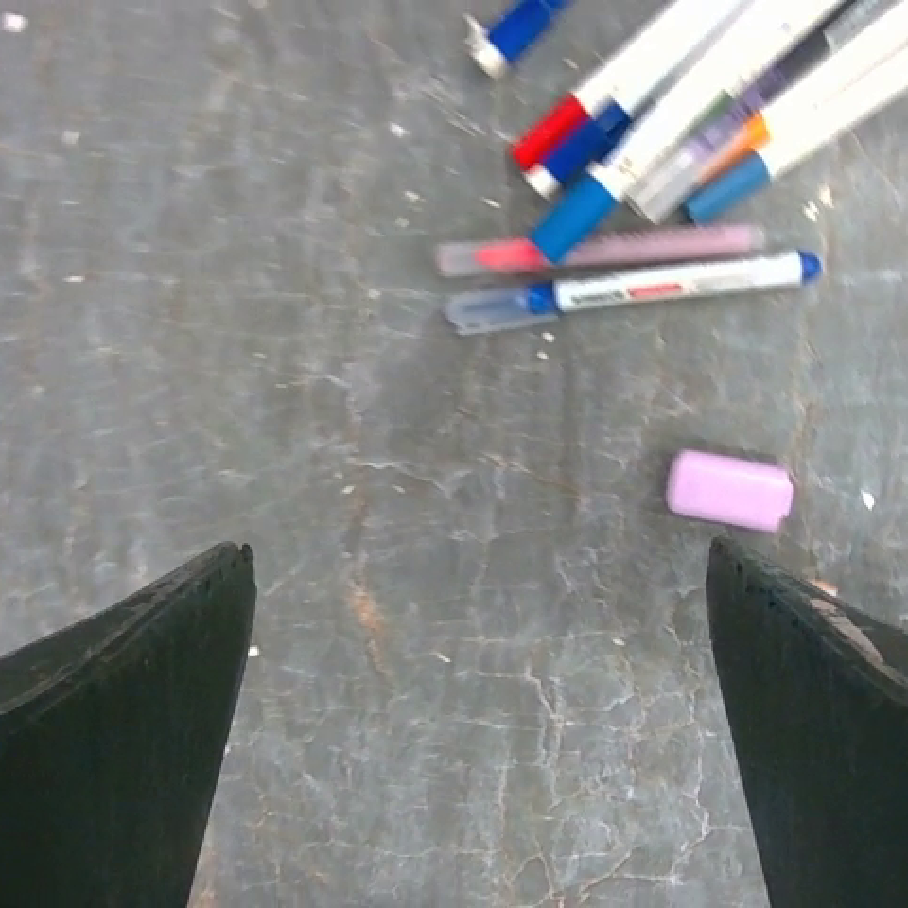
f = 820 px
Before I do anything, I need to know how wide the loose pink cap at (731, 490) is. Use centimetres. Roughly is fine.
about 2cm
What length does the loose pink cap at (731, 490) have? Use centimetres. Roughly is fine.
about 4cm
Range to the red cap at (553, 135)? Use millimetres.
about 297mm
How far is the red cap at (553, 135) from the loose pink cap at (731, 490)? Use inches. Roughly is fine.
about 6in
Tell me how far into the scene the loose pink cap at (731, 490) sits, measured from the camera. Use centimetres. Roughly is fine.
about 29cm
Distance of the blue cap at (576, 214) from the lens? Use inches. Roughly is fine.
about 11in
